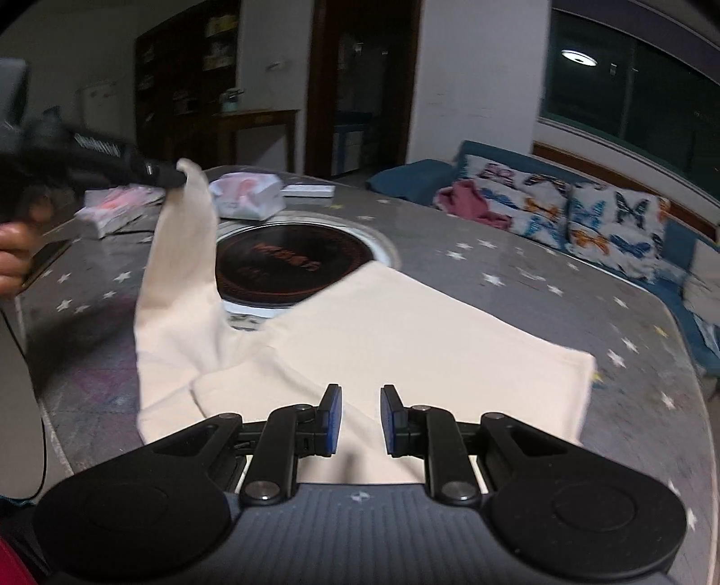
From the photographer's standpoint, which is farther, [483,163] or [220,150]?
[220,150]

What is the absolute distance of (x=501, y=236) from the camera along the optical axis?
552 millimetres

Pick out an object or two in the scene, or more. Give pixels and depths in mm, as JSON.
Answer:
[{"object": "cream garment", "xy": [405, 332], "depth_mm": 309}, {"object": "remote", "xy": [308, 191], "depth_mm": 631}, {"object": "black round cooktop", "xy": [288, 260], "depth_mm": 425}, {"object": "grey star-patterned table", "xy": [518, 260], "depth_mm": 478}]

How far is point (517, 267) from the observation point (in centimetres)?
45.9

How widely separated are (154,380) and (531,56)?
2189 millimetres

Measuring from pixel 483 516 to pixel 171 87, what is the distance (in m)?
4.368

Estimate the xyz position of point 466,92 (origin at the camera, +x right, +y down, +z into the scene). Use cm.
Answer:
(64.3, -130.8, 161.9)

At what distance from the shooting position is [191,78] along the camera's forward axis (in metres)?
2.622

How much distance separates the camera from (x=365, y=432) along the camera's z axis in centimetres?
20.9

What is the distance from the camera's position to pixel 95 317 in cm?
29.5

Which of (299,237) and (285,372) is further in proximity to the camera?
(299,237)

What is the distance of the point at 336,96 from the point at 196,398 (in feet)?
9.114

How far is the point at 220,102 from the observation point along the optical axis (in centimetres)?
239.9

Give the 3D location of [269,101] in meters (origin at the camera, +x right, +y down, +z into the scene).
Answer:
(-0.730, -1.707, 2.273)

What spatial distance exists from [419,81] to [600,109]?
143.0 centimetres

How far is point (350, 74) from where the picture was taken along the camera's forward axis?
313.9cm

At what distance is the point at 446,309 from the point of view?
13.45 inches

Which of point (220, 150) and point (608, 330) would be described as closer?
point (608, 330)
